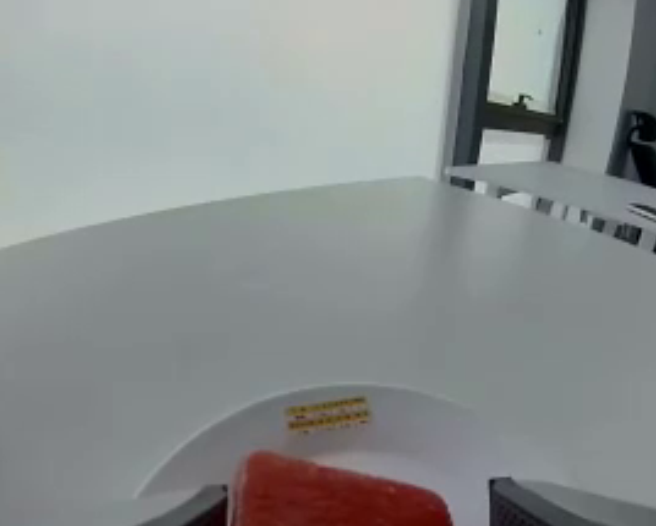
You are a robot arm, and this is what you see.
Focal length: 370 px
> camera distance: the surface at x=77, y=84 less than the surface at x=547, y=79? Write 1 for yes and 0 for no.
1
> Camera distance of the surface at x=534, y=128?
~1.561 m.
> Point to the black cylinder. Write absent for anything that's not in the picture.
absent
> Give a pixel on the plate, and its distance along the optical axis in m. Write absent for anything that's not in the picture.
x=405, y=400, 0.150 m
